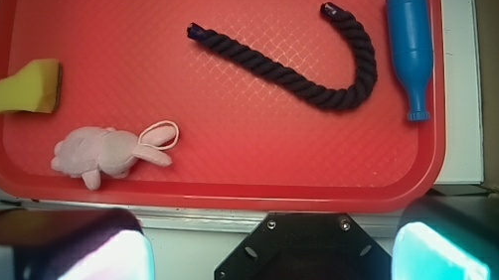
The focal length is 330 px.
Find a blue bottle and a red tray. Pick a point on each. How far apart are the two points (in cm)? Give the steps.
Blue bottle: at (409, 46), depth ≈ 26.8 cm
Red tray: at (257, 166), depth ≈ 28.7 cm
Offset across the image ≈ 16.2 cm
Depth offset = 28.7 - 26.8 = 1.9 cm
Total distance = √(offset across the image² + depth offset²) = √(16.2² + 1.9²) = 16.3 cm
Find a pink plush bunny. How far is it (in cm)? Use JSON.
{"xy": [108, 149], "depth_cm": 26.3}
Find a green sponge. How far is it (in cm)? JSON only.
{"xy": [26, 87], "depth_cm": 27.1}
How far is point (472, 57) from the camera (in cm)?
29.2
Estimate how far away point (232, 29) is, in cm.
29.9
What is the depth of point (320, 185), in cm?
28.4
